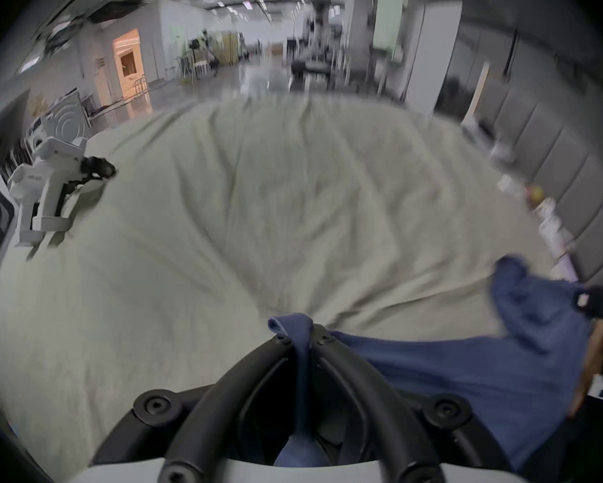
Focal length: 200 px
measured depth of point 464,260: 235 millimeters
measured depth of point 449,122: 671 millimeters
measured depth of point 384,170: 337 millimeters
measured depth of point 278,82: 2862 millimeters
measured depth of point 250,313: 181 millimeters
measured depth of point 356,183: 304 millimeters
